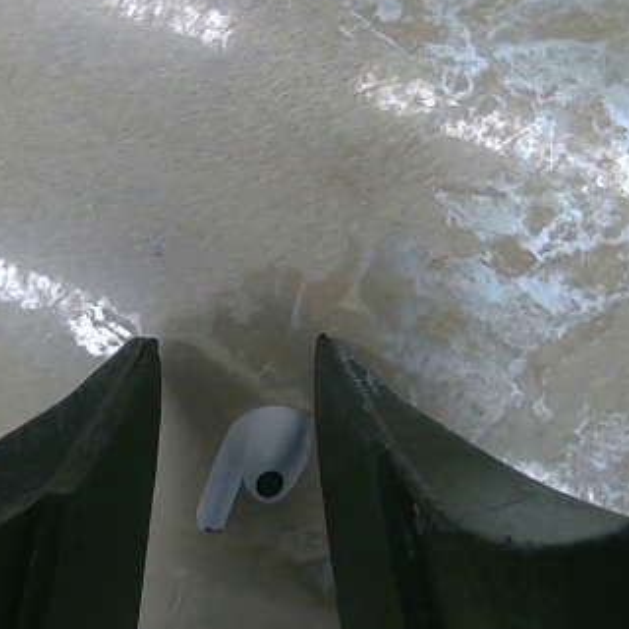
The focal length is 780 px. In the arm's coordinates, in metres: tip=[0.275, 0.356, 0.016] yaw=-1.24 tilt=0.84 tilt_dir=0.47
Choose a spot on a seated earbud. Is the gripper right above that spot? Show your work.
Seated earbud: at (264, 449)
Going straight down, the gripper lands at: (240, 352)
Offset right in the image ≈ 0.005 m
Offset up in the image ≈ -0.020 m
Image right, in the arm's axes = (cos(yaw), sin(yaw)) = (cos(-1.24), sin(-1.24)) = (0.325, -0.946)
Image up, in the arm's axes = (-sin(yaw), cos(yaw)) = (0.946, 0.325)
Move = offset right · image right + offset up · image up = 0.005 · (0.325, -0.946) + (-0.020) · (0.946, 0.325) = (-0.017, -0.011) m
Target = tip + move = (0.275, 0.356) + (-0.017, -0.011) = (0.258, 0.345) m
Length of the move = √((-0.017)² + (-0.011)²) = 0.02025 m
Lined up (within 0.02 m)? 0.02025 ≥ 0.02, so no
